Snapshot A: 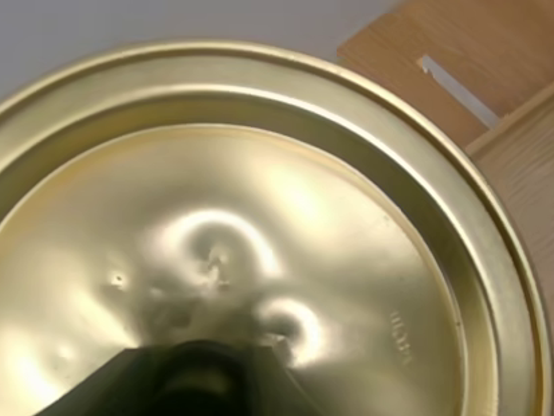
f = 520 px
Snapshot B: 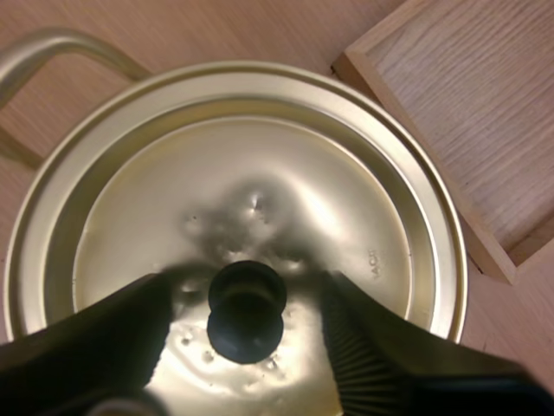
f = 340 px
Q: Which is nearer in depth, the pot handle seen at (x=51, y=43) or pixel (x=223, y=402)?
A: pot handle seen at (x=51, y=43)
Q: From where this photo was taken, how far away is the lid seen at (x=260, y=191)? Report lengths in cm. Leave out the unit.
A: 13
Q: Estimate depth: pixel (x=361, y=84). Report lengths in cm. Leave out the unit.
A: 18
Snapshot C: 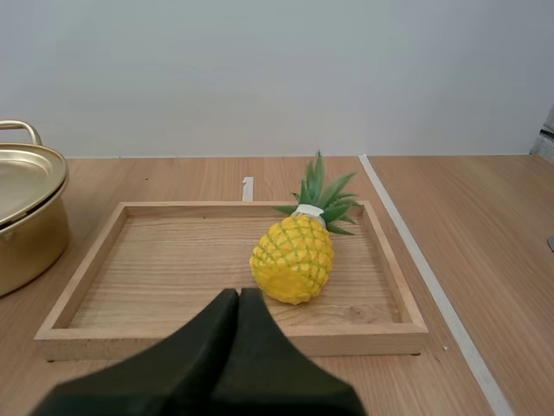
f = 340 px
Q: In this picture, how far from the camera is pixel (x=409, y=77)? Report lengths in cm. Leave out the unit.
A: 43
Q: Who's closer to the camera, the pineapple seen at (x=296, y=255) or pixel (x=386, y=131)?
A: pineapple seen at (x=296, y=255)
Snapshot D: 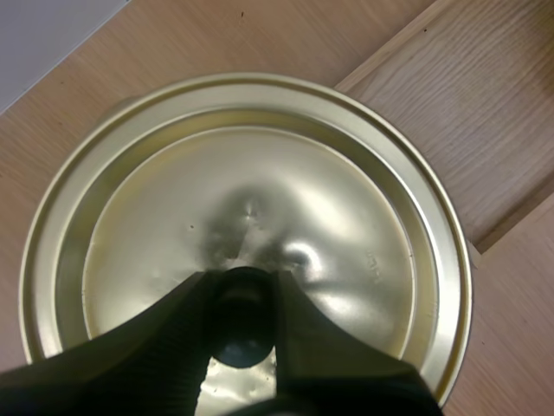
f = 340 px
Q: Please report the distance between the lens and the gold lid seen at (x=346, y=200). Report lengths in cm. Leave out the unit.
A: 15
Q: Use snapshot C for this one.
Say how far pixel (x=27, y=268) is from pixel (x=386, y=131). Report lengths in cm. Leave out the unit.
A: 44
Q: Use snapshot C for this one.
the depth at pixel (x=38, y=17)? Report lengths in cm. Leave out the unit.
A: 37
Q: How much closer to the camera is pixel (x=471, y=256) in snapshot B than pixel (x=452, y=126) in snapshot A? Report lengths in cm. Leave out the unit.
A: 22
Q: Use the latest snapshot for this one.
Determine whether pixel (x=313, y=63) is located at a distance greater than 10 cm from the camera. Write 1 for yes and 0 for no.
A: 1
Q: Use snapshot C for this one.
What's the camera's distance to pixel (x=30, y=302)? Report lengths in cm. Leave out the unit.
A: 27
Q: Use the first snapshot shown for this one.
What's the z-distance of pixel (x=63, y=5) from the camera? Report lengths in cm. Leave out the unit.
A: 49
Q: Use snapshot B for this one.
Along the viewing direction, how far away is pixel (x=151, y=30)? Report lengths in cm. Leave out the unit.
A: 18
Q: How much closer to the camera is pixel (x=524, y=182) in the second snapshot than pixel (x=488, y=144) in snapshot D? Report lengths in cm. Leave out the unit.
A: 4
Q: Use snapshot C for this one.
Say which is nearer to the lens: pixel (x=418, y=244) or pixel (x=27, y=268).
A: pixel (x=27, y=268)
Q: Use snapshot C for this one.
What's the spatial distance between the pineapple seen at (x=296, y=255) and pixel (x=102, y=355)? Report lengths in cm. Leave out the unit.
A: 15
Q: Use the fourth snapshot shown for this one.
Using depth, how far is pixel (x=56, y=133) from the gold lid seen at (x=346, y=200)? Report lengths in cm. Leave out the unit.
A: 22
